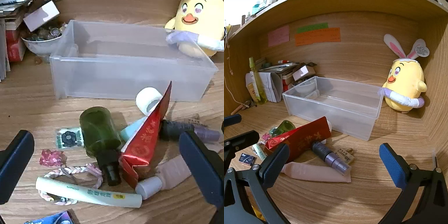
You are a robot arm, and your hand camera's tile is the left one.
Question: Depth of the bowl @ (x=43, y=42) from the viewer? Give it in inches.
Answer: About 12.2 inches.

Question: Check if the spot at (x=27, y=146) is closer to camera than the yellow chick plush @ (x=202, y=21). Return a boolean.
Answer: True

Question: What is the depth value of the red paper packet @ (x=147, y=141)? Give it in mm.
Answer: About 168 millimeters.

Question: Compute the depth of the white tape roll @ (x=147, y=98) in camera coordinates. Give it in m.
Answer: About 0.250 meters.

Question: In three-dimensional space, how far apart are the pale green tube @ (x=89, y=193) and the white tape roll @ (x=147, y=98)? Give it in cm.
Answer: About 15.0 centimeters.

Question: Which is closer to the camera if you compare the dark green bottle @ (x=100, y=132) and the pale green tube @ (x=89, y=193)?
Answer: The pale green tube.

